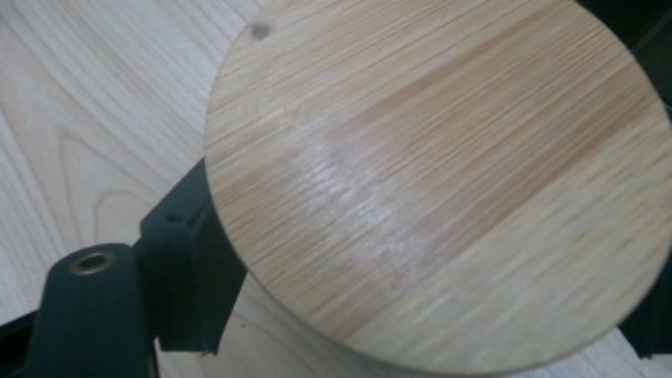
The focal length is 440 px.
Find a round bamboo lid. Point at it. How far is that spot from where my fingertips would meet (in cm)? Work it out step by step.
Where the fingertips would meet: at (401, 162), depth ≈ 11.2 cm
Round bamboo lid: at (445, 157), depth ≈ 5.4 cm
Forward = object depth − fingertip depth = 5.4 − 11.2 = -5.8 cm
Right of the fingertips ≈ 0.1 cm
Down from the fingertips ≈ -0.4 cm
Total distance = √(forward² + right² + down²) = √((-5.8)² + 0.1² + (-0.4)²) = 5.8 cm
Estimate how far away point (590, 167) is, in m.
0.053
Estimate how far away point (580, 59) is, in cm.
6.1
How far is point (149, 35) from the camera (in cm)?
16.0
